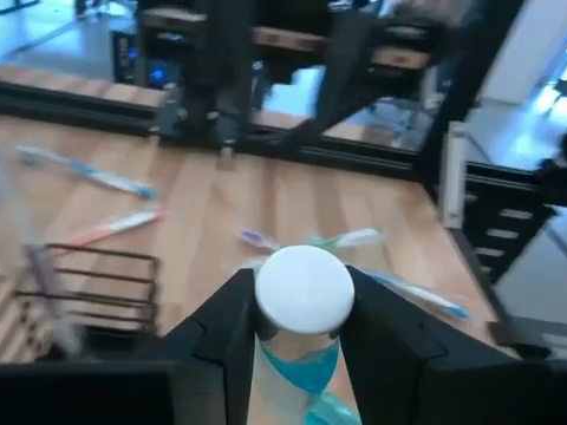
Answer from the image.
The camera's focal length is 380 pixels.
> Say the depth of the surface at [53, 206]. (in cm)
40.7
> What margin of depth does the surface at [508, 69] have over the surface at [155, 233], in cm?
324.8
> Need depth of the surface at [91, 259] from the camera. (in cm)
36.0
